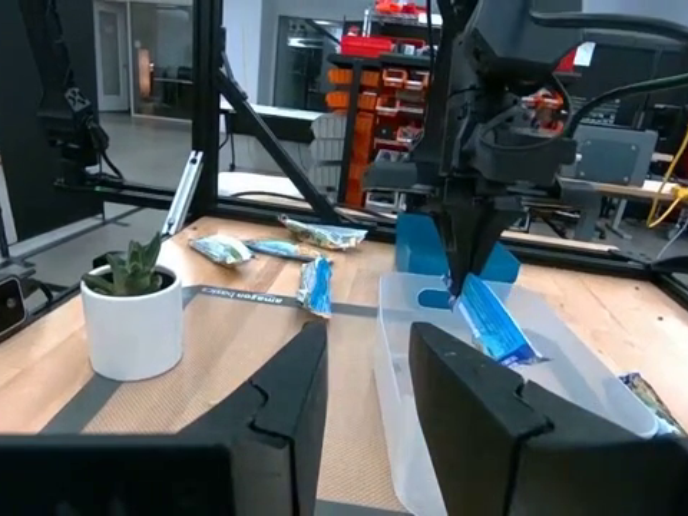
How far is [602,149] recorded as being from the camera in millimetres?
2221

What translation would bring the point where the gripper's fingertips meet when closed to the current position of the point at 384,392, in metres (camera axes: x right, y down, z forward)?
(0.025, 0.082, 0.242)

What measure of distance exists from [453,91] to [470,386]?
1.090ft

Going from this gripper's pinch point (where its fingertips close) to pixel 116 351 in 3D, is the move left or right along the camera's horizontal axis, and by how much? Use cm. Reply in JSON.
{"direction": "left", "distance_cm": 18.2}

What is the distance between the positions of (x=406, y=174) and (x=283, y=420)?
11.99 inches

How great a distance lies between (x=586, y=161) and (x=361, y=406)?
2.266 meters

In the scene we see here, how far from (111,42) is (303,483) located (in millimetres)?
5298

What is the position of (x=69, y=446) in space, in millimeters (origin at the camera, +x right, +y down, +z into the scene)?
(-21, 14, 34)

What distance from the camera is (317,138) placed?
9.255ft

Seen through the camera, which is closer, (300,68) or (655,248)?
(655,248)

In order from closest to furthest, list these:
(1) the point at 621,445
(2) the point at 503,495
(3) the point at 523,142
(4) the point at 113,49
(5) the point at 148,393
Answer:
(1) the point at 621,445 → (2) the point at 503,495 → (3) the point at 523,142 → (5) the point at 148,393 → (4) the point at 113,49

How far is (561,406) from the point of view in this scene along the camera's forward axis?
0.068 metres

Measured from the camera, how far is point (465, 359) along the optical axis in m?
0.085

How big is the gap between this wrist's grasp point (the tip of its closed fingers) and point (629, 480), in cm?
7.0

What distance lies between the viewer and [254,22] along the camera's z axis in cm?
460.4

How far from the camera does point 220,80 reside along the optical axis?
707 mm

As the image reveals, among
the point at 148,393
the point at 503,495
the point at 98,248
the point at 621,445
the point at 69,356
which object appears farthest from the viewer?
the point at 98,248

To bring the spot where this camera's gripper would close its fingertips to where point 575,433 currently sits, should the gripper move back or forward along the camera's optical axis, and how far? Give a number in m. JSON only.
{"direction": "back", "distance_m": 0.050}

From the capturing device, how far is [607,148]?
221.7cm

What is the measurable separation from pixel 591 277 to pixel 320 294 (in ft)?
1.489

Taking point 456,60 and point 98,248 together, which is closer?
point 456,60

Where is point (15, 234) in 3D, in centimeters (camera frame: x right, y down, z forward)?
(-189.1, -13.6, 256.6)

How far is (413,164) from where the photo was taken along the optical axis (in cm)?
35.5

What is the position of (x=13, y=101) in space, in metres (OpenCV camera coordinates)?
(-1.770, -0.841, 2.394)

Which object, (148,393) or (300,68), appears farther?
(300,68)

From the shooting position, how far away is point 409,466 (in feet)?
0.873

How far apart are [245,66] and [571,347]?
494.1 centimetres
